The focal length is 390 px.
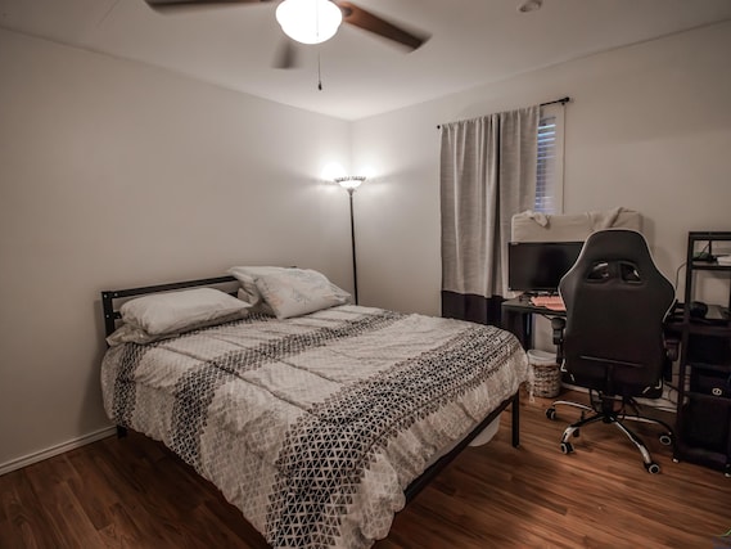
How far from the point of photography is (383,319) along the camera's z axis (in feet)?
8.73

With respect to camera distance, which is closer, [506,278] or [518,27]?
[518,27]

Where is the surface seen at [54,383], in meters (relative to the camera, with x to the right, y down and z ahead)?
(-1.93, 0.68, 2.41)

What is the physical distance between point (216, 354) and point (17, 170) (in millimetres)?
1598

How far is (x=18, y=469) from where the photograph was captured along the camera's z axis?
2.27 meters

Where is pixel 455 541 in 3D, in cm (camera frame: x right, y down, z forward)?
(38, 114, 168)

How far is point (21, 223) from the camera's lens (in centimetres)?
224

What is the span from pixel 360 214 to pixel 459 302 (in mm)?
1475

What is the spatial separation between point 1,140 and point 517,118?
341cm

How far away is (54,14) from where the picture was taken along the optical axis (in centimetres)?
203

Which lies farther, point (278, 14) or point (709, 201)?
point (709, 201)

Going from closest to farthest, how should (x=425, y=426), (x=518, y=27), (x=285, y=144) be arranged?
1. (x=425, y=426)
2. (x=518, y=27)
3. (x=285, y=144)

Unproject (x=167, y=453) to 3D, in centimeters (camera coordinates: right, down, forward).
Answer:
(-119, 108, 235)

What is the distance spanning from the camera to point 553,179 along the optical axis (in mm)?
3044

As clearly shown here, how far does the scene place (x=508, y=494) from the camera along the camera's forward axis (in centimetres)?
196

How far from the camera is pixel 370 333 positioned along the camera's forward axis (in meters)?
2.37

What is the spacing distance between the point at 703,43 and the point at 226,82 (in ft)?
10.6

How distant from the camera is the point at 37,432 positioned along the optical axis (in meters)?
2.36

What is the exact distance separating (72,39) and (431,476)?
3.07m

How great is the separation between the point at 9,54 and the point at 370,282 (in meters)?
3.25

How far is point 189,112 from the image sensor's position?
2.95 meters

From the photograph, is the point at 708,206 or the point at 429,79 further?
the point at 429,79

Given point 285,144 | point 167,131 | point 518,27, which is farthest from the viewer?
point 285,144
